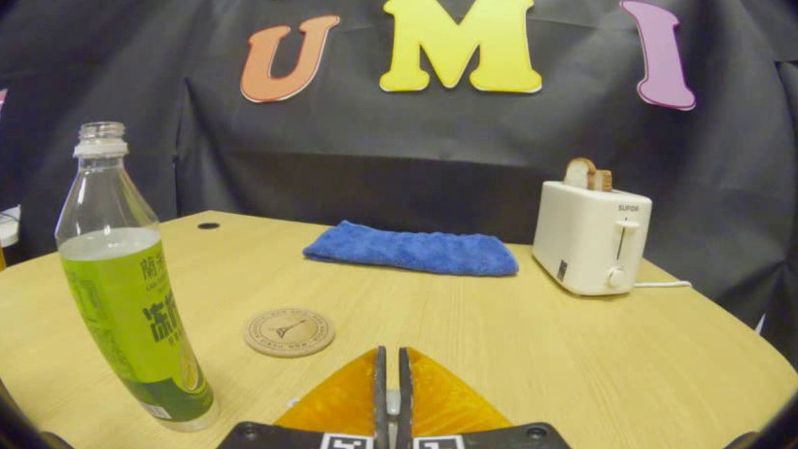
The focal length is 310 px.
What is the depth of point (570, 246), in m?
0.398
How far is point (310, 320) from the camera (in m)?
0.295
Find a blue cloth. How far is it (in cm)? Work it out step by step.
Position in the image: (409, 250)
Edge pixels: (316, 240), (515, 260)
Size in the image = √((515 - 316)² + (260 - 240)²) = 200 px
Actual size ≈ 35.2 cm
Distance = focal length × actual size / size in the image = 310 × 35.2 / 200 = 54.6 cm
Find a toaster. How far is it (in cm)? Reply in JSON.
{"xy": [591, 236], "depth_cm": 36.1}
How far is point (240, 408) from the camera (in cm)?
15.7
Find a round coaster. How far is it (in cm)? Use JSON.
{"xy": [289, 332], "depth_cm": 26.5}
